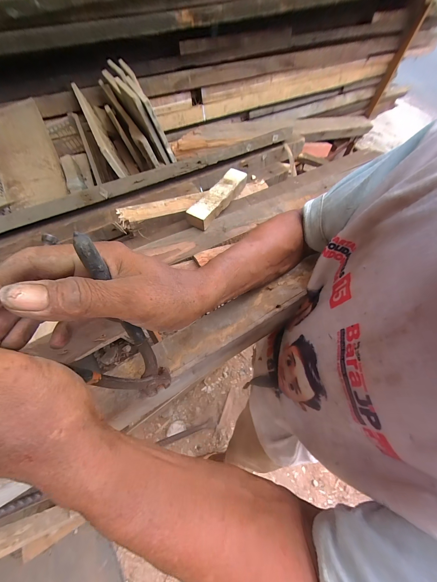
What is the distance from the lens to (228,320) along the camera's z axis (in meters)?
0.319

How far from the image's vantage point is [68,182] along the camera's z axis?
64.1cm

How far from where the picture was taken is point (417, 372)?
149 mm

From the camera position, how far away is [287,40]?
0.855 m

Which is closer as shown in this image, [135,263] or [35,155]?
[135,263]

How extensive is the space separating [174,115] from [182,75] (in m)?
0.168

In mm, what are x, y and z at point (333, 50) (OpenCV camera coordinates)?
(502, -1046, 936)

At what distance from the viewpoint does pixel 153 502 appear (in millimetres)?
141

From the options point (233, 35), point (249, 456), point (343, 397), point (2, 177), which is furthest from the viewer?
point (233, 35)

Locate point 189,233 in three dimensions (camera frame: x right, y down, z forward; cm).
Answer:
(-6.3, -12.6, 47.0)

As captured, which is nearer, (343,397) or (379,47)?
(343,397)

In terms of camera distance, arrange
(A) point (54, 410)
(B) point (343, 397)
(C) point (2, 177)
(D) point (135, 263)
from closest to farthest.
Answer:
(A) point (54, 410) < (D) point (135, 263) < (B) point (343, 397) < (C) point (2, 177)

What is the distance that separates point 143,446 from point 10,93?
4.031 ft

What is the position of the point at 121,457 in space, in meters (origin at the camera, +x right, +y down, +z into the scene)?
(-0.064, 0.110, 0.143)

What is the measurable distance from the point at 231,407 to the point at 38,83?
157.5 centimetres

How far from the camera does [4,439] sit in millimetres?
106

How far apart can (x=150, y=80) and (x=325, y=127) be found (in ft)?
3.173

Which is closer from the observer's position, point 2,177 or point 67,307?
point 67,307

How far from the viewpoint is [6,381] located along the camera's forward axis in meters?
0.109

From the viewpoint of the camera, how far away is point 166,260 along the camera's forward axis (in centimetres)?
46.3

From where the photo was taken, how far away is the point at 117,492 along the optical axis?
0.129m

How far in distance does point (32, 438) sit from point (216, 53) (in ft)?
4.002

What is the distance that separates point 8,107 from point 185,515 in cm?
114.7
